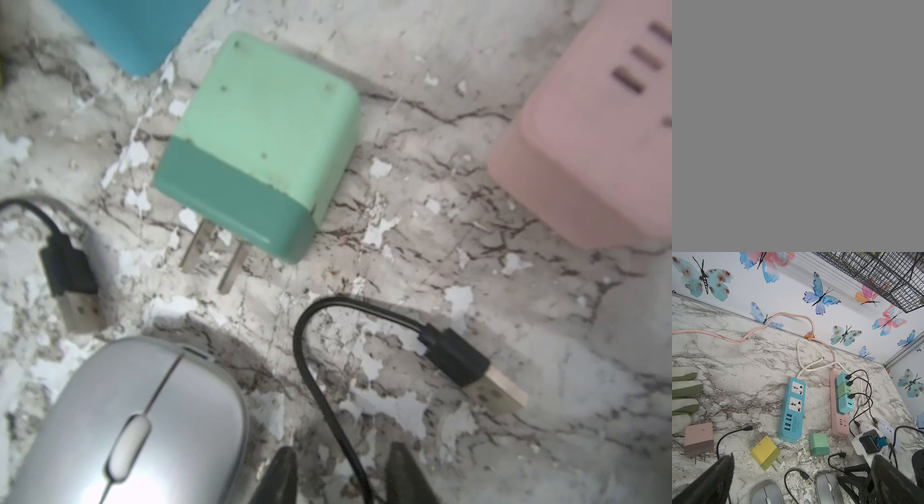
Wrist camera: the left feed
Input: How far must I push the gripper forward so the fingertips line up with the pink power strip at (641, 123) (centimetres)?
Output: Roughly 2 centimetres
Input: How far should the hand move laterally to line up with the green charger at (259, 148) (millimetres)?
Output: Left: 19 millimetres
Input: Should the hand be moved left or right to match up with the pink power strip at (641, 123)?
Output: Right
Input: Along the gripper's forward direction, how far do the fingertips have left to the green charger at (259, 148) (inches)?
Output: Roughly 1 inch
